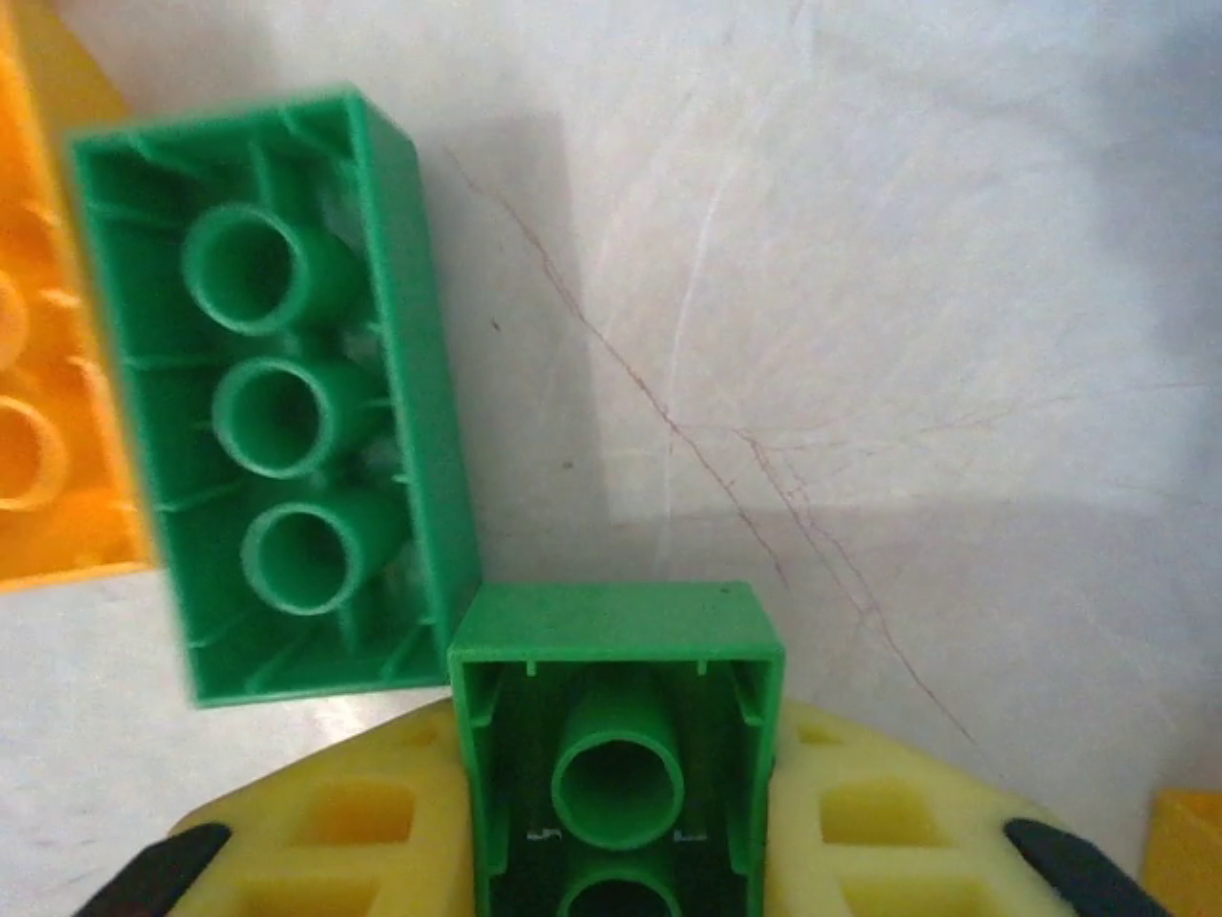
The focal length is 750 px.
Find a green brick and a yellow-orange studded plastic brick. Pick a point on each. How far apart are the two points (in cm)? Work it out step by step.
Green brick: pixel (256, 239), depth ≈ 8.4 cm
Yellow-orange studded plastic brick: pixel (69, 520), depth ≈ 8.9 cm
Gap across the image ≈ 4.1 cm
Depth gap = 8.9 − 8.4 = 0.5 cm
Total distance = √(gap across the image² + depth gap²) = √(4.1² + 0.5²) = 4.1 cm
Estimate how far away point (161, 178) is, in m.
0.086
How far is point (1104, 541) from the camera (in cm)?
10.0
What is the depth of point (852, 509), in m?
0.102
